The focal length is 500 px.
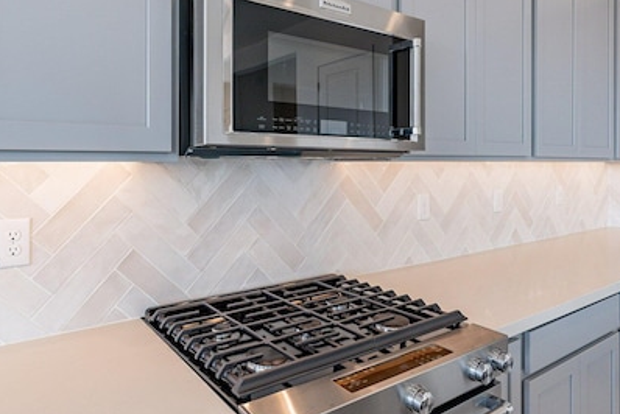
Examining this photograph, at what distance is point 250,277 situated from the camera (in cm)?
163

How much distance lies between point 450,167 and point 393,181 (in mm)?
380

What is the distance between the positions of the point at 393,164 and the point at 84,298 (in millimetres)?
1266

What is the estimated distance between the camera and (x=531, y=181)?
278cm

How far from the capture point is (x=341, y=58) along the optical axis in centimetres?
134

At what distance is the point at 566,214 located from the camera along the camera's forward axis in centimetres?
311

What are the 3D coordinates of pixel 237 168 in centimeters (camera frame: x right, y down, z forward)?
(-23, -12, 157)

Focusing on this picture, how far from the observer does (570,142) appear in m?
2.44

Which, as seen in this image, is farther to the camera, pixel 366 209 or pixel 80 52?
pixel 366 209

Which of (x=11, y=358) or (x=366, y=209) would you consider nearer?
(x=11, y=358)

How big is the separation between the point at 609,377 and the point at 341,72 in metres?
1.61

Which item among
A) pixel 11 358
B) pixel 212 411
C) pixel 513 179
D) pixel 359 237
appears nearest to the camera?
pixel 212 411

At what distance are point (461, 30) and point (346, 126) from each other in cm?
76

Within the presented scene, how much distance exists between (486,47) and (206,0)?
1.26 m

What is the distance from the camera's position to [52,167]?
1.22m

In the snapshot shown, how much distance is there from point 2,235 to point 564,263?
85.5 inches

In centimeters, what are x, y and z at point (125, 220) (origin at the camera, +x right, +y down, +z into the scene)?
(-51, 4, 135)

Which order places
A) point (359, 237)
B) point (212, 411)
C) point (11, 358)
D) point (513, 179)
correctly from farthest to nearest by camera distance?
point (513, 179) → point (359, 237) → point (11, 358) → point (212, 411)

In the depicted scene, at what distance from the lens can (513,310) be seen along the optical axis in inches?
62.3

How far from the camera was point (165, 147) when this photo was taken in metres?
1.10

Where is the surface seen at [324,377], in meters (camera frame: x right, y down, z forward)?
(0.03, 0.35, 1.05)

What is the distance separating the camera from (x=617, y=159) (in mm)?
2839

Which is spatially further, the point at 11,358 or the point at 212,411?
the point at 11,358
